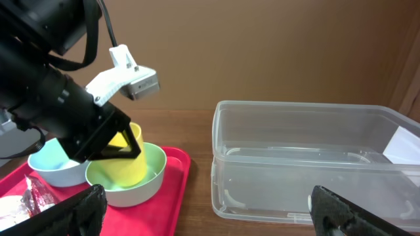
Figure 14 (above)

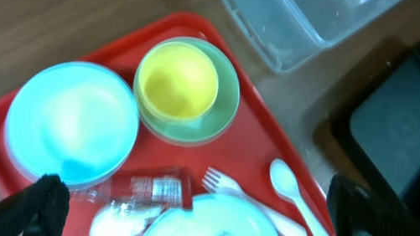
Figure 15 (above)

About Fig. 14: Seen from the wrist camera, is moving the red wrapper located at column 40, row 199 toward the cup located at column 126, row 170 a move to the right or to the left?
Right
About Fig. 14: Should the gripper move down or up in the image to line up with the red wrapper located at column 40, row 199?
Down
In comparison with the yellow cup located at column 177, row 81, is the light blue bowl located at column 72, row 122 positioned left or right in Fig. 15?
Left
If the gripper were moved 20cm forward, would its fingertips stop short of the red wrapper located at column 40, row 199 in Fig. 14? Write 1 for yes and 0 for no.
0
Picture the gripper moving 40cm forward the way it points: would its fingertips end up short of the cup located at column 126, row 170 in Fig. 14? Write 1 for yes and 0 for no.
0
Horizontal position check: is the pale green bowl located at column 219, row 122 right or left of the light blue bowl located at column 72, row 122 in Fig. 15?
Right
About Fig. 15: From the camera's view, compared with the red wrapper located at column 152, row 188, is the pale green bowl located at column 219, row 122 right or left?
Right
